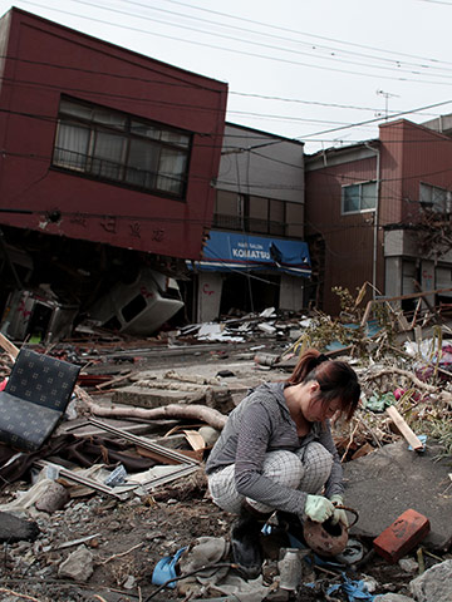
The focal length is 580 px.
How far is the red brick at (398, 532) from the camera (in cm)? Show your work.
Endpoints: (381, 557), (425, 516)
Real span ≈ 32.3 cm
Span in pixels = √((425 − 381)² + (557 − 516)²) = 60 px
Depth = focal length × real span ÷ span in pixels = 580 × 32.3 ÷ 60 = 312.2 cm
